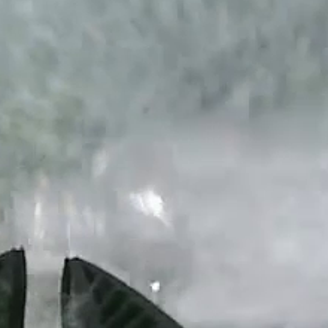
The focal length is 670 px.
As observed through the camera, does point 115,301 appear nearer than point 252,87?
Yes

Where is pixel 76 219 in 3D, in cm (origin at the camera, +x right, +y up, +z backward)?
(-2.0, -1.3, -15.7)

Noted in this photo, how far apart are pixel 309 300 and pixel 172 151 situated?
5.5cm

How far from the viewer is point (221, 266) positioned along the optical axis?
0.167m

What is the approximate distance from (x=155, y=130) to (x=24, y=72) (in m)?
0.032

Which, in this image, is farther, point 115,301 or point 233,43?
point 233,43

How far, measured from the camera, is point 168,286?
0.167 meters

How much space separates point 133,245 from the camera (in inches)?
6.36

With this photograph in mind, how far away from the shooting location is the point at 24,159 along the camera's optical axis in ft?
0.489

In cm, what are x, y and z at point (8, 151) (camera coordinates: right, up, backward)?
(-3.5, 0.3, -14.8)

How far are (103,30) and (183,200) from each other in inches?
1.75

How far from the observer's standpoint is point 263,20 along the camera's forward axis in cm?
14.7

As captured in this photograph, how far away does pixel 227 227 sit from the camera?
16.4 centimetres

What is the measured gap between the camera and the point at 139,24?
14.3 cm

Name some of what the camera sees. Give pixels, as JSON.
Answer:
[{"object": "blurred clear bottle", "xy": [275, 212]}]

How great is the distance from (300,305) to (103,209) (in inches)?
2.28

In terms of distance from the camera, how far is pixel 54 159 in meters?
0.150
